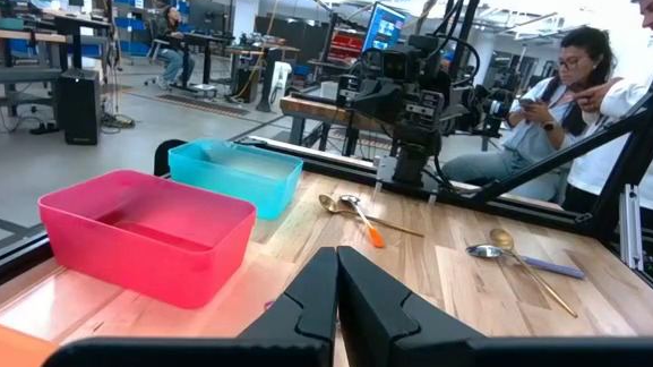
[request] Does the teal bin near x=211, y=170 appear somewhere other than right of the photo's centre?
[reply] yes
[request] Which direction of camera yaw, left or right, would bring the glossy pink bin near x=146, y=248 closer to the middle of the image?
[reply] left
[request] Suppose you trimmed away the left half of the picture. Would most of the glossy pink bin near x=146, y=248 remain?
[reply] no
